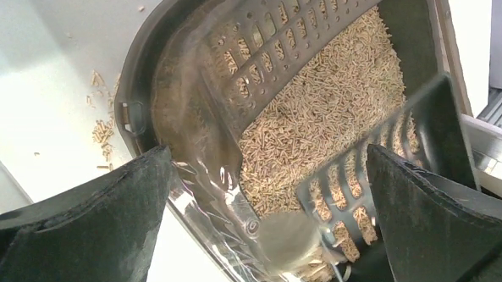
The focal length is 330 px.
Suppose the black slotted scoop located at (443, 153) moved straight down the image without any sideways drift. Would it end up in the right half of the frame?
Yes
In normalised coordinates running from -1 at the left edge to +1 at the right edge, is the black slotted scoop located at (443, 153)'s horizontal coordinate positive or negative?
Positive
